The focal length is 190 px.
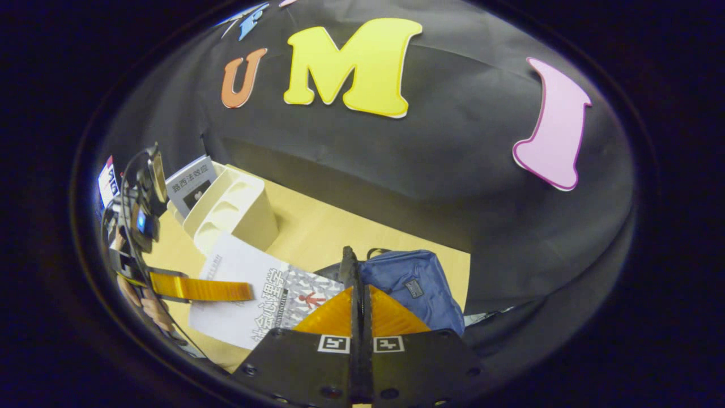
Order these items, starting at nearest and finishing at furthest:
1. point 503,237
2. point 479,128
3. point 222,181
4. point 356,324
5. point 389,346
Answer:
1. point 389,346
2. point 356,324
3. point 479,128
4. point 503,237
5. point 222,181

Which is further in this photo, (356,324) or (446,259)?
(446,259)

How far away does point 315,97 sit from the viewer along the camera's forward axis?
355 mm

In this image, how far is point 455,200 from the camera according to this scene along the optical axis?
0.371 m

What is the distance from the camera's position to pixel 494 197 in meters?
0.310

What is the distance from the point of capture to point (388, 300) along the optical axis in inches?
4.53

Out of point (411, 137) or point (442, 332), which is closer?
point (442, 332)

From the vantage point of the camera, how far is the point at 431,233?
514 millimetres

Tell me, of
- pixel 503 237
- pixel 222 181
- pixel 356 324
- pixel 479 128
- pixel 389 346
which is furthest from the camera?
pixel 222 181

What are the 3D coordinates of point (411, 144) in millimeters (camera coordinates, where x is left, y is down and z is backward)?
(-106, -177, -336)

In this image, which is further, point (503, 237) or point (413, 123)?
point (503, 237)

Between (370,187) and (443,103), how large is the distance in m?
0.287

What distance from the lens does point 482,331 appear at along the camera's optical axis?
0.578 meters

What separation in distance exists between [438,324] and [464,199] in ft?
1.018

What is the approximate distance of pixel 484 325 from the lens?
0.607 m

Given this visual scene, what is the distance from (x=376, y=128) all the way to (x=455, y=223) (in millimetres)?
318

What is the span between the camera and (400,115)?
30.4 cm

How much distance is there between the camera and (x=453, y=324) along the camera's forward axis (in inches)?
11.85

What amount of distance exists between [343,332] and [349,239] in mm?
455

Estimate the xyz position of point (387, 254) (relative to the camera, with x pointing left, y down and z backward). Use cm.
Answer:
(-6.5, 8.5, -41.6)

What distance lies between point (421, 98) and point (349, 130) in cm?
18.5

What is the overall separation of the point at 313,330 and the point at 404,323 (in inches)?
1.92

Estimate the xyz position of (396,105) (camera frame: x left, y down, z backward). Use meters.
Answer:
(-0.074, -0.258, -0.293)
